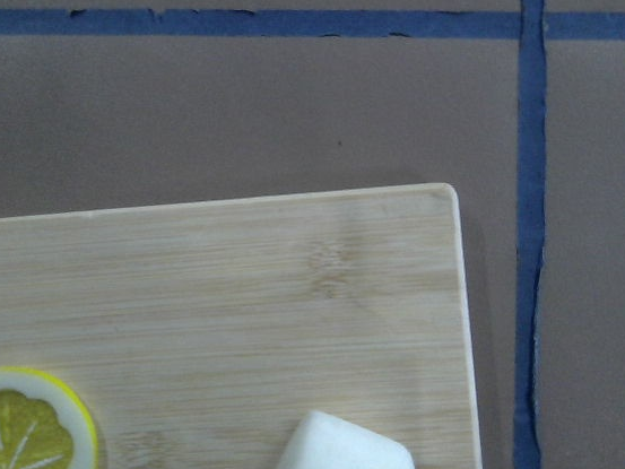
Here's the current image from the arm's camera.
What's the distance to the spot at 437,298 from the camera position, in metres? Tell me briefly. -> 0.167 m or so.
Let me check the distance from the spot at 285,12 to the spot at 219,225. Measure in metres. Answer in a sentence. -> I get 0.082 m.
Estimate how far from the lens the spot at 0,119 is. Measure in metres. Tell me briefly. -> About 0.189 m from the camera.
Checking: how far is the spot at 362,111 from my camera right now, in metres? Tell me briefly. -> Approximately 0.187 m.
